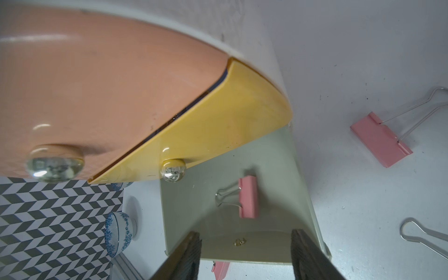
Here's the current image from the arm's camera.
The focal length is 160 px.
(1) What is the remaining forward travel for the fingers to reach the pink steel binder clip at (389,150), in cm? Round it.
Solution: Estimated 7 cm.
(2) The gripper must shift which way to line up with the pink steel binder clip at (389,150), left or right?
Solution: Right, I think.
